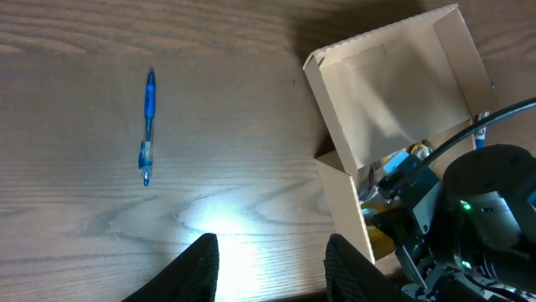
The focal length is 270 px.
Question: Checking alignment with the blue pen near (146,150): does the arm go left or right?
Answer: left

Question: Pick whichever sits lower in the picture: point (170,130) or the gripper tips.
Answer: the gripper tips

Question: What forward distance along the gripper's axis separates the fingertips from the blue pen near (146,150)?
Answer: approx. 23.9 cm

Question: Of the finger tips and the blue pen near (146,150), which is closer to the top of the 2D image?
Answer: the blue pen near (146,150)

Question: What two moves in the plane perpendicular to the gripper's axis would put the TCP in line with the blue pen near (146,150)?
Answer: left 15.7 cm / down 7.8 cm

